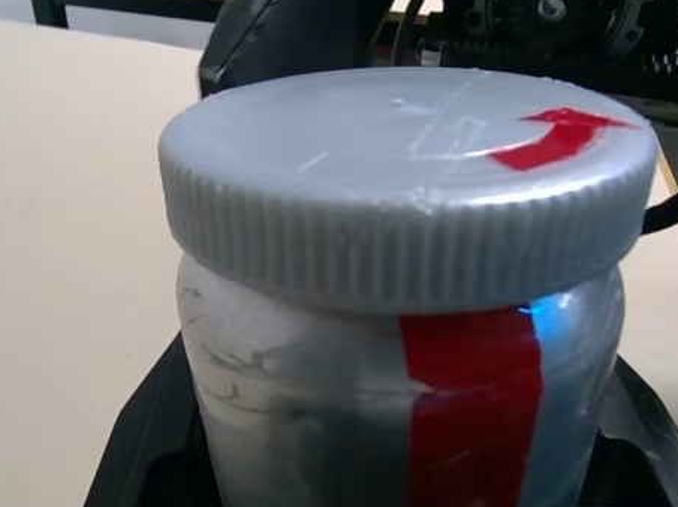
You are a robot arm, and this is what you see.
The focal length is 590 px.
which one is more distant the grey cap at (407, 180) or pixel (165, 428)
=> Pixel (165, 428) is further away.
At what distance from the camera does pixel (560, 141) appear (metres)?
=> It's 0.066 m away.
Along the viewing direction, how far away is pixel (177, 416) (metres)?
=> It's roughly 0.083 m from the lens.
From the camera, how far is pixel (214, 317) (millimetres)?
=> The depth is 67 mm.
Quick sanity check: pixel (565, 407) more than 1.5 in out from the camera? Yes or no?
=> yes
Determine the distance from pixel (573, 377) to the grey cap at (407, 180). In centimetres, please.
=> About 3.0 cm.
